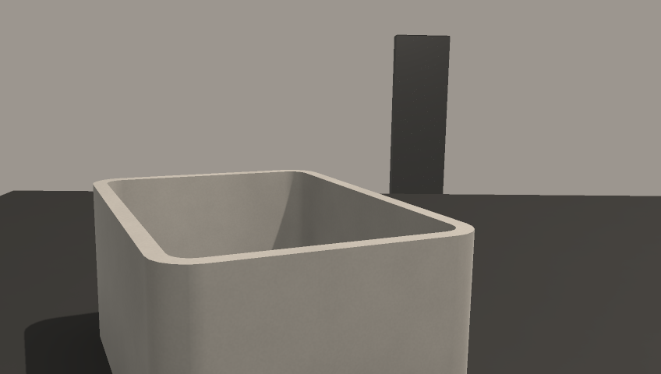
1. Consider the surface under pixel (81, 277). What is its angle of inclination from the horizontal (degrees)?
0 degrees
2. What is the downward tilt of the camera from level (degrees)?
10 degrees
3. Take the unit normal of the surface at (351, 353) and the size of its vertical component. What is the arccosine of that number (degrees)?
90 degrees
